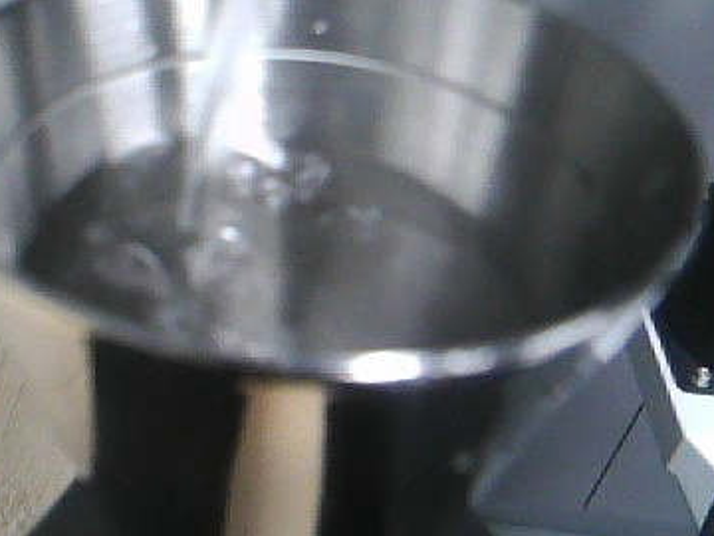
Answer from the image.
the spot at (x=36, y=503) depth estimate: 23.2 centimeters.
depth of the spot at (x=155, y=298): 11.7 centimeters.
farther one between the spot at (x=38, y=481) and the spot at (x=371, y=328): The spot at (x=38, y=481).
